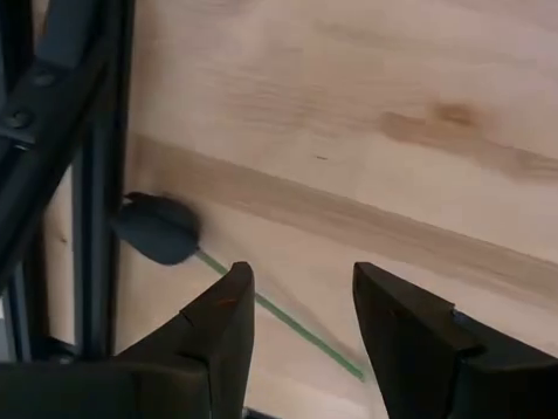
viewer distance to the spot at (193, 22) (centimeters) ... 17.7
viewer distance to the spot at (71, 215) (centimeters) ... 22.3
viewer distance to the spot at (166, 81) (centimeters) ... 19.3
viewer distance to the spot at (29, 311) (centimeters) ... 26.8
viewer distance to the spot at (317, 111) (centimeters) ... 18.3
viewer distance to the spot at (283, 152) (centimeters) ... 19.6
